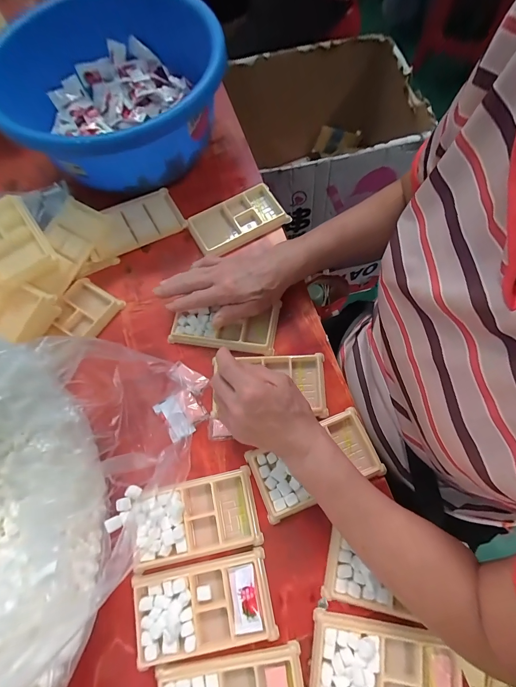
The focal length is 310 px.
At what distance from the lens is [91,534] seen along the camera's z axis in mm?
302

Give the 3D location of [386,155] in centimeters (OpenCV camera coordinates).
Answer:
(27.5, -38.6, 68.3)

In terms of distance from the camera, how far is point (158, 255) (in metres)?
0.46

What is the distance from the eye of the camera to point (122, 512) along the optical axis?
0.31 metres

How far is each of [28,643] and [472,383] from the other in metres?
0.42

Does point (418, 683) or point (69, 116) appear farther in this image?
point (69, 116)

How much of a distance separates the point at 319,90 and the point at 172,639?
3.963ft

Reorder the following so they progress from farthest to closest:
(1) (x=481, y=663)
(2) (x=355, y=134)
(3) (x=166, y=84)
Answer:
(2) (x=355, y=134)
(3) (x=166, y=84)
(1) (x=481, y=663)

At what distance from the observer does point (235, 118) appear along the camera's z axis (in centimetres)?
56.3

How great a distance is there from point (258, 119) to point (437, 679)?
3.563 ft

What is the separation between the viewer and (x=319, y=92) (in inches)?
36.94

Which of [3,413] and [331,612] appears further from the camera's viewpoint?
[3,413]

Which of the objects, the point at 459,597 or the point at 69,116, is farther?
the point at 69,116

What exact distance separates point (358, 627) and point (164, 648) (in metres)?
0.19

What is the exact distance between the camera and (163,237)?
0.47 m

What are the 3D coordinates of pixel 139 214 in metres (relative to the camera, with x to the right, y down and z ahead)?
(-0.173, -0.183, 0.485)

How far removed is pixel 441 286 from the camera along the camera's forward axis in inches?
8.98

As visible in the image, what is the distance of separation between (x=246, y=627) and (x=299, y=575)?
0.07m

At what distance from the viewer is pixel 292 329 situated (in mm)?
405

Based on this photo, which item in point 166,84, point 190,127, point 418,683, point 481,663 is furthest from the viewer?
point 166,84

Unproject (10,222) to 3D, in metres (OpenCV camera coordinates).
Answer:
(-0.327, -0.154, 0.445)

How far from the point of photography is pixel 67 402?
321mm

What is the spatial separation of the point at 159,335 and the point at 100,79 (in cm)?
46.6
